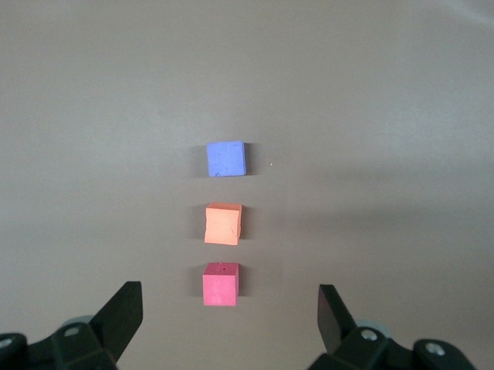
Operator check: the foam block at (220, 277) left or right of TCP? left
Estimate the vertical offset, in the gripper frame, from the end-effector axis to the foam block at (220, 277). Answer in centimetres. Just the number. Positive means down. 13.1
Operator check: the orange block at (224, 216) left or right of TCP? left
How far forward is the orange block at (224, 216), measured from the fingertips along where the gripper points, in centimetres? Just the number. 36.0
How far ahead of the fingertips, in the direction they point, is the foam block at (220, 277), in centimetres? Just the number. 36.6
